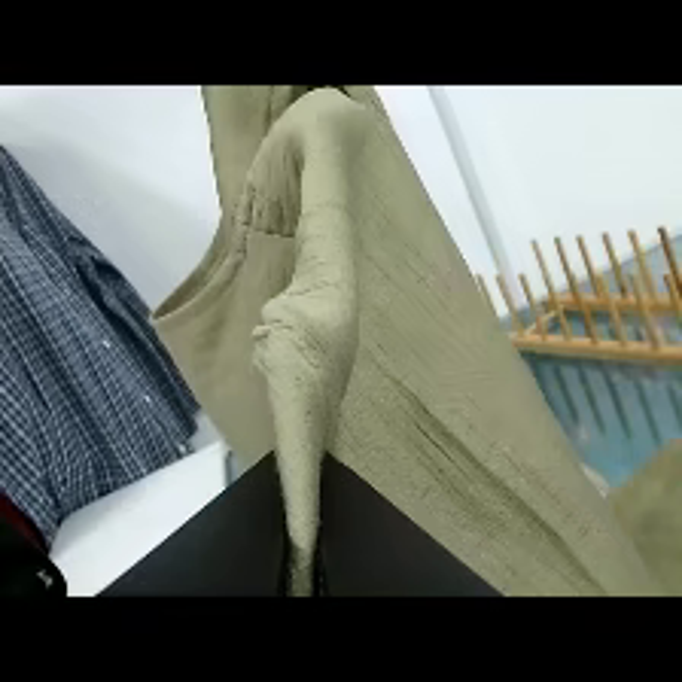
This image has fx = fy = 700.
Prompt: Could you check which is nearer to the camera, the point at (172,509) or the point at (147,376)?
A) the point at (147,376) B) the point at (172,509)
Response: B)

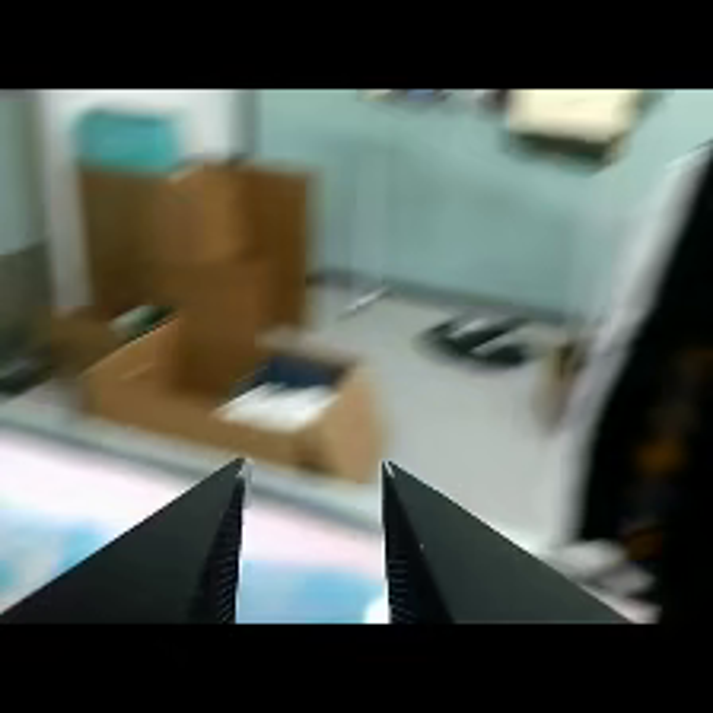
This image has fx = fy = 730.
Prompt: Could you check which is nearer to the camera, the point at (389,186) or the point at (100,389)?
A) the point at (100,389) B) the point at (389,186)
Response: A)

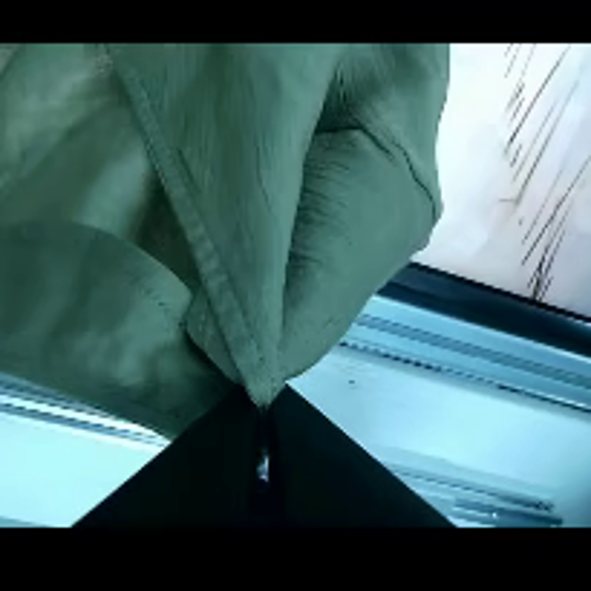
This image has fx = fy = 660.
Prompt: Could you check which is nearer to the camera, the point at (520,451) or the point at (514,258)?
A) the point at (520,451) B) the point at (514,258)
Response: B)

